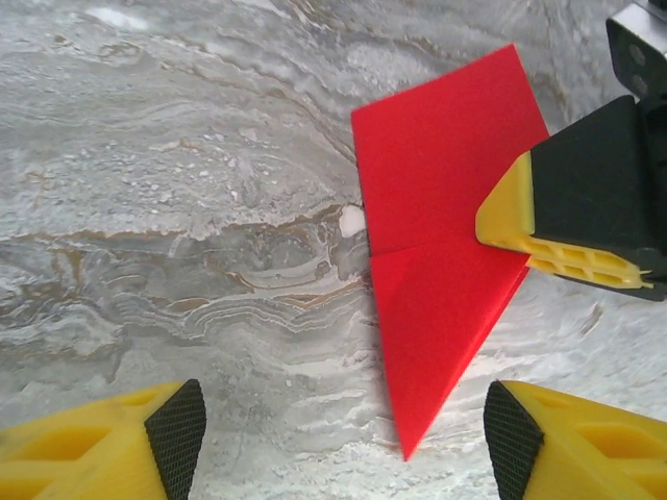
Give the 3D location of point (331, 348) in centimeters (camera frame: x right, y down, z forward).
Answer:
(-0.3, 4.6, 19.2)

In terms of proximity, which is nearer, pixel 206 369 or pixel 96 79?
pixel 206 369

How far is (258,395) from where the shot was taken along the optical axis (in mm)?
177

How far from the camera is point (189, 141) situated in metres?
0.214

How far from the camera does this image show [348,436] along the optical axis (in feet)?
0.589

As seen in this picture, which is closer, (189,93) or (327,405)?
(327,405)

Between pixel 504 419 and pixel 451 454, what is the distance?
0.121m

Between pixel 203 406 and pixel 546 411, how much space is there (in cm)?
7.2

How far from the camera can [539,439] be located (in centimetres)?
7.0

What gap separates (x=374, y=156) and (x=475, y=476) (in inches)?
6.61

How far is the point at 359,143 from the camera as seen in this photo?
0.237m

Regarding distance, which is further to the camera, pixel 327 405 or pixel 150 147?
pixel 150 147

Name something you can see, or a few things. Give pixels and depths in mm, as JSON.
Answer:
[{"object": "paper plane", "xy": [438, 199], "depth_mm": 202}]

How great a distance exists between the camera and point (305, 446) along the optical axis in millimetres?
174

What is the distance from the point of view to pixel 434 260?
0.628ft

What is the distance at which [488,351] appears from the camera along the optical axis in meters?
0.211

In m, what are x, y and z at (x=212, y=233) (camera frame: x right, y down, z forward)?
(-0.061, -0.008, 0.199)

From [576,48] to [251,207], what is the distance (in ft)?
0.995
